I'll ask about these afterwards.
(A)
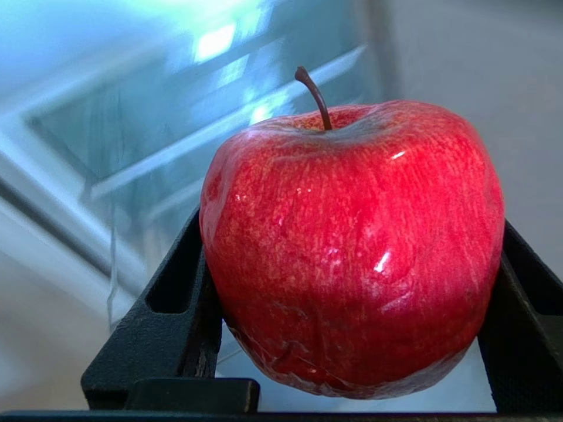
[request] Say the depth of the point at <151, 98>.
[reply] Depth: 52.3 cm.
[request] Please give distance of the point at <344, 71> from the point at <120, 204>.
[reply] Best guess: 39.5 cm.
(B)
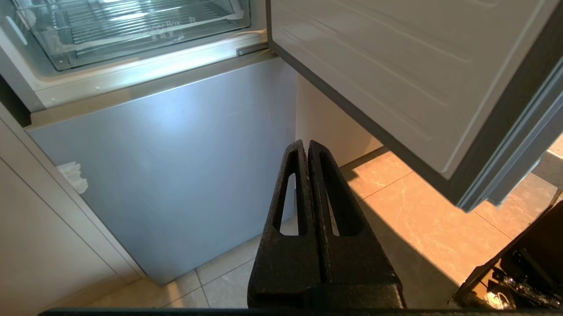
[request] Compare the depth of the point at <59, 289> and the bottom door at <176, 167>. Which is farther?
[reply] The point at <59, 289>, by depth.
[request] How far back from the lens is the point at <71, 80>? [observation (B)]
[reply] Its depth is about 57.6 cm.
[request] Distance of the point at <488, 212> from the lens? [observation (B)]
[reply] 126.7 cm, roughly.
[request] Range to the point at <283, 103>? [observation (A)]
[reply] Looks like 59.1 cm.
